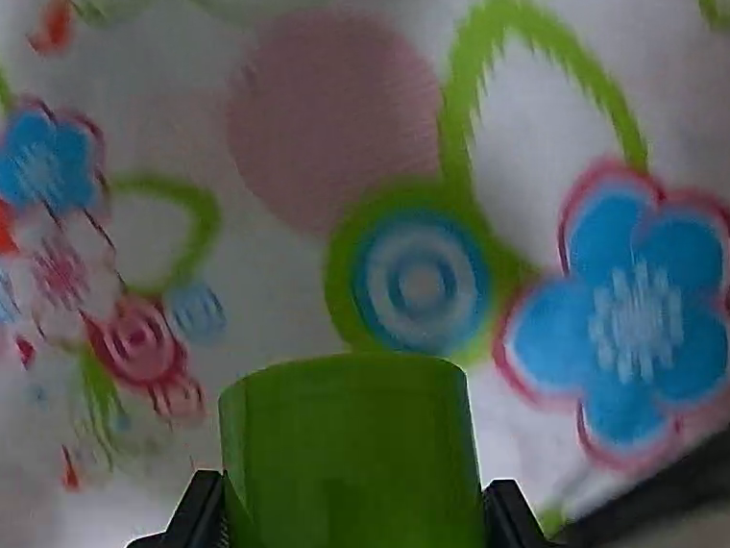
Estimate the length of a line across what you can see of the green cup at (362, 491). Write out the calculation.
Actual size: about 4.5 cm
Edge pixels: (227, 506), (477, 479)
Size in the image = sqrt((477 - 227)^2 + (506 - 479)^2) = 251 px
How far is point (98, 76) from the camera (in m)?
0.14
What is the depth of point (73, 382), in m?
0.17
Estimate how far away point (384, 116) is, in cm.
14.6
